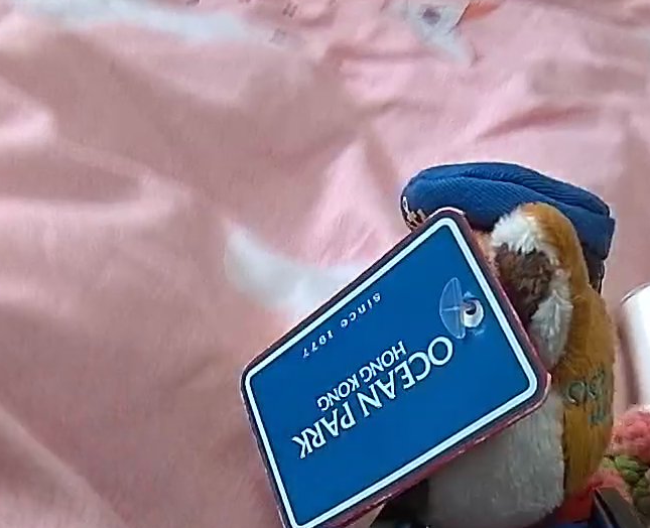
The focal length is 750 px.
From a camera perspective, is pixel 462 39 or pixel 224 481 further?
pixel 462 39

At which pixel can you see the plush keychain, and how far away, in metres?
(538, 460), 0.119 metres

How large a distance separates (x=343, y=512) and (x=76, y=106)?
0.235 metres

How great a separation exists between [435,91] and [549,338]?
0.359 meters

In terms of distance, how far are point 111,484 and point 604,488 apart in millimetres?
112

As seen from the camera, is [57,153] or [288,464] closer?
[288,464]

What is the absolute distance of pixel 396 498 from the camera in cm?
12.7

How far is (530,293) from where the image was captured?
0.122m

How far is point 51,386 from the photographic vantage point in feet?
0.549

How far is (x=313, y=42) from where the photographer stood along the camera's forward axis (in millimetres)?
528

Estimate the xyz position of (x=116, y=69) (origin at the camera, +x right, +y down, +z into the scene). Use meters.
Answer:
(-0.101, -0.090, 0.337)

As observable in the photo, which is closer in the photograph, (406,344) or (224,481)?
(406,344)

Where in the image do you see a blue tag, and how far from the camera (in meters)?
(397,372), 0.126 meters

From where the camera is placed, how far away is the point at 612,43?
0.638m

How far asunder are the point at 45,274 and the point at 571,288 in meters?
0.132

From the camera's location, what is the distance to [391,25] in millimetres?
557

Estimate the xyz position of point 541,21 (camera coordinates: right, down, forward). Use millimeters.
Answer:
(179, -214, 612)

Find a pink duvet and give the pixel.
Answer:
(105, 138)

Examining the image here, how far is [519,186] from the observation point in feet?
0.450

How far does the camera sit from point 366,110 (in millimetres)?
445
